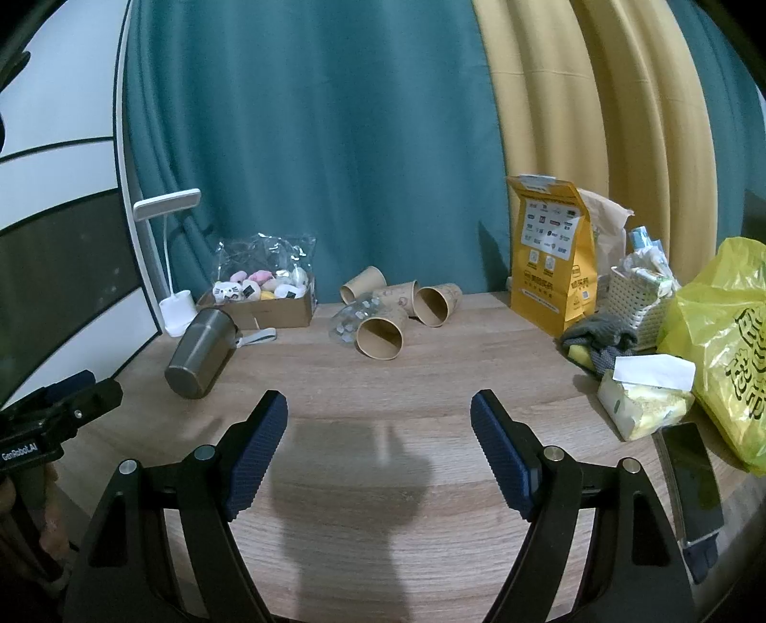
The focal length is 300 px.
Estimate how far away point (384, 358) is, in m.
0.457
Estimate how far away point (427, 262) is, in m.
0.619
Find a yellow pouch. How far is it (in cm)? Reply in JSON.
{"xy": [554, 275], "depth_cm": 40.7}
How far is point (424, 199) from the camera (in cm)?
55.6
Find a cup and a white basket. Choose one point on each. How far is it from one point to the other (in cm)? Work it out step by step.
Cup: pixel (371, 280), depth ≈ 63.5 cm
White basket: pixel (631, 299), depth ≈ 34.1 cm
Gap in the image plane ≈ 42.2 cm
Depth gap = 63.5 - 34.1 = 29.4 cm
Straight-line distance = √(gap in the image plane² + depth gap²) = √(42.2² + 29.4²) = 51.4 cm
